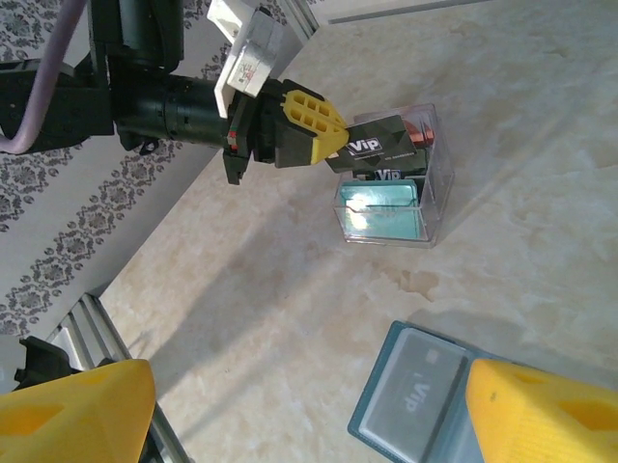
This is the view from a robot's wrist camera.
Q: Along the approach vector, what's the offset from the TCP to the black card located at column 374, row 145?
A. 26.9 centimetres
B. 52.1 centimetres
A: A
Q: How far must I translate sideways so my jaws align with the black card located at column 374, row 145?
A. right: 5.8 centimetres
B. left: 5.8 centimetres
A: A
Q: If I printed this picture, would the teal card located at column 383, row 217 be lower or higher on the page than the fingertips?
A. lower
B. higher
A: B
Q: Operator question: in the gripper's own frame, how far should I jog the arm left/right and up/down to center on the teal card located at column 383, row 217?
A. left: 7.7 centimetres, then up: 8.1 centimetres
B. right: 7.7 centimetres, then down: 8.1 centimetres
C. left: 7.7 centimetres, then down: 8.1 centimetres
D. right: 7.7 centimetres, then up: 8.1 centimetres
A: B
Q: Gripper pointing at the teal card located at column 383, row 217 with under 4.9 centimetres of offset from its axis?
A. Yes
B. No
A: B
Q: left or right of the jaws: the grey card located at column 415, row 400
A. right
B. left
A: A
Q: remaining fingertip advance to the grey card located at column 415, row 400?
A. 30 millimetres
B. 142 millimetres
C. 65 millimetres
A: B
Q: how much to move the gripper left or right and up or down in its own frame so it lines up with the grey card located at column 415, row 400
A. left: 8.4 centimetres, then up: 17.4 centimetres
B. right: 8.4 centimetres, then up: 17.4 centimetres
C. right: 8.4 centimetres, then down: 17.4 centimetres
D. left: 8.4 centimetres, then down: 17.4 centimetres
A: C
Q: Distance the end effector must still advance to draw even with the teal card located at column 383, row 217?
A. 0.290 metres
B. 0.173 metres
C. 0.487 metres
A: A
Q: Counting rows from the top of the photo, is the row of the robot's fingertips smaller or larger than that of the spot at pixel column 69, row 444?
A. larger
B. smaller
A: B
